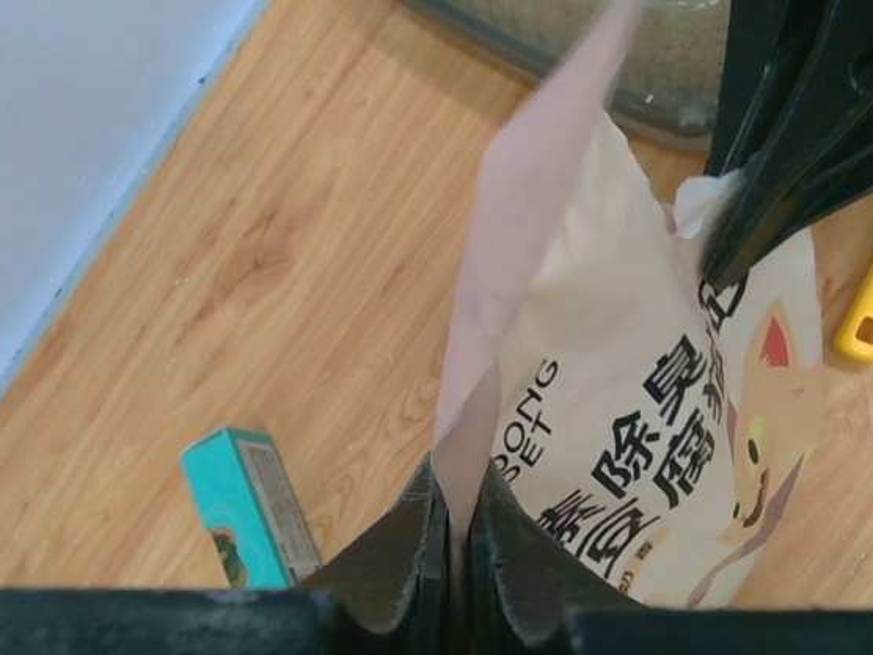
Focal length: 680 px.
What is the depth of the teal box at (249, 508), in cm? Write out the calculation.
Actual span ≈ 5.8 cm
Edge pixels: (204, 527), (292, 492)
Span in pixels = √((292 − 204)² + (527 − 492)²) = 95 px
Distance = focal length × actual span ÷ span in pixels = 680 × 5.8 ÷ 95 = 41.5 cm
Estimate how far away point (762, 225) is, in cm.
19.2
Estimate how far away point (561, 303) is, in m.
0.15
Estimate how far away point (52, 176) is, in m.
0.55
